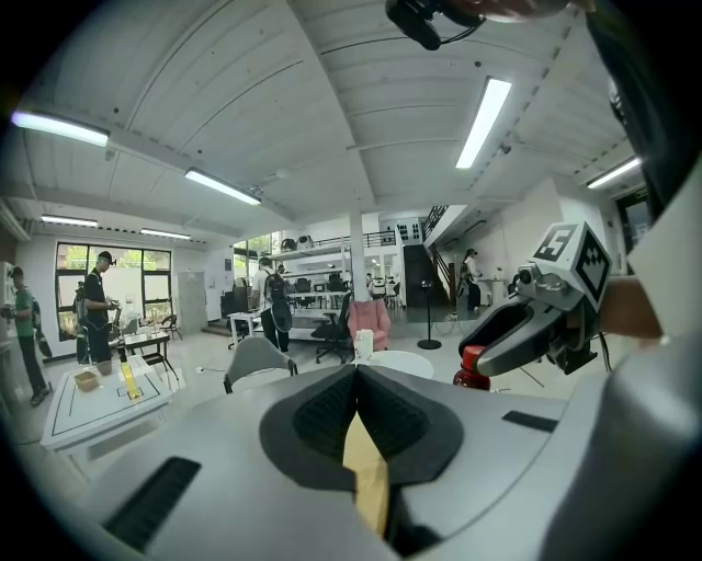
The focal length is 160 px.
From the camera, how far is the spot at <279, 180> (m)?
2.26m

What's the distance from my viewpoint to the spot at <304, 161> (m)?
1.92m

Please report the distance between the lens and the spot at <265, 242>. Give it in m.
5.14m

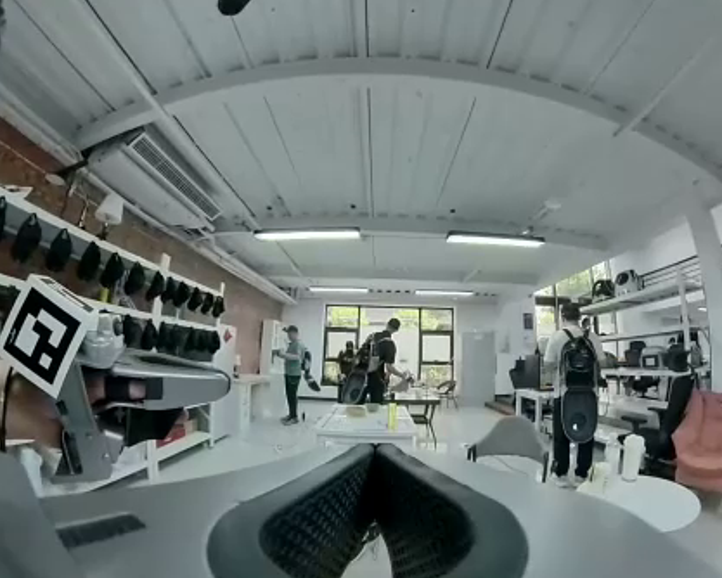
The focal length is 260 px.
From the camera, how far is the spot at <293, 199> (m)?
2.97m

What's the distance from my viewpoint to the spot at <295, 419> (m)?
4.07m

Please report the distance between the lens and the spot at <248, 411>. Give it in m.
3.80m

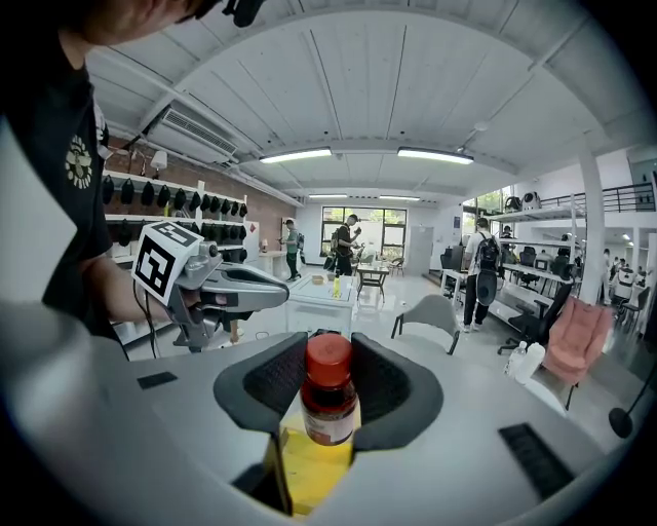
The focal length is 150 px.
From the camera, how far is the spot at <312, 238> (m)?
5.24m

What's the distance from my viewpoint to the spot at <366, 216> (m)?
4.96m

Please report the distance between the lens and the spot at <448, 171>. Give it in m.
2.62m

